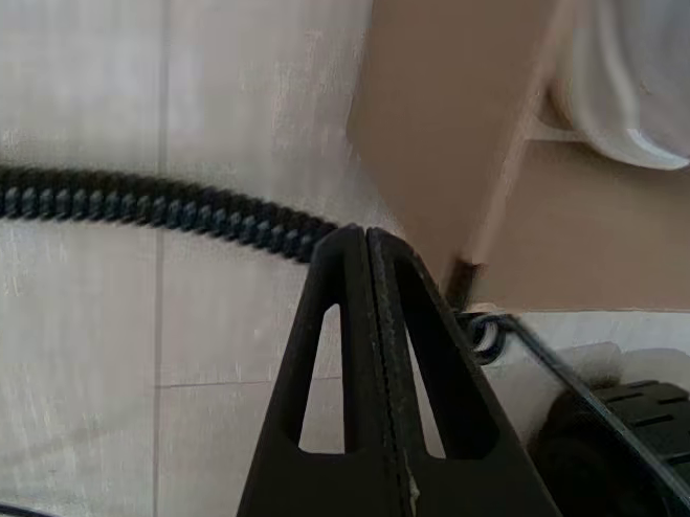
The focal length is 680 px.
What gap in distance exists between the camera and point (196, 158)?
0.924 feet

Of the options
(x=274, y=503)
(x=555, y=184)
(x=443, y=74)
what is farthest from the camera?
(x=555, y=184)

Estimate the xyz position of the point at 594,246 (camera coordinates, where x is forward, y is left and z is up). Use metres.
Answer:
(0.249, -0.088, 0.004)

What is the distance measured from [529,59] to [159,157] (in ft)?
0.543

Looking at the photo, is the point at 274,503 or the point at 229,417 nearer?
the point at 274,503

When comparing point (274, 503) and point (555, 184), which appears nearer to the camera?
point (274, 503)

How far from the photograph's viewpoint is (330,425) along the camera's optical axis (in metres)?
0.388

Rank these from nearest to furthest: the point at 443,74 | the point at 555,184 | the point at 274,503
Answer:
the point at 274,503
the point at 443,74
the point at 555,184

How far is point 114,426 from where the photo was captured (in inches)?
13.92

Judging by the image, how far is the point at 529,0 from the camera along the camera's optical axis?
0.536 feet

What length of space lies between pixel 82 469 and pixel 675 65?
339 mm

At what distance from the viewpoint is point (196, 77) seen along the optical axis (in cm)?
26.3

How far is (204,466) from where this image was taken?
389mm

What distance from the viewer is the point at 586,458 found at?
39.9 centimetres

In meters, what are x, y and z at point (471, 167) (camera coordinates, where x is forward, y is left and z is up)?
(0.185, -0.033, 0.024)

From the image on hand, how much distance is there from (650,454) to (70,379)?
0.999 ft

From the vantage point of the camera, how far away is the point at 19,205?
0.254 metres

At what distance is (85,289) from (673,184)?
263 mm

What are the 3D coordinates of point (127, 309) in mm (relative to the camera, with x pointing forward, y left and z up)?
(315, 104, -24)

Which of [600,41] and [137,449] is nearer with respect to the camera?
[600,41]

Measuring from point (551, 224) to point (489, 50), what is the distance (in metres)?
0.096

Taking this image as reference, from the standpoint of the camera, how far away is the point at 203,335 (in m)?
0.335

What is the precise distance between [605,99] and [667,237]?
0.058 meters
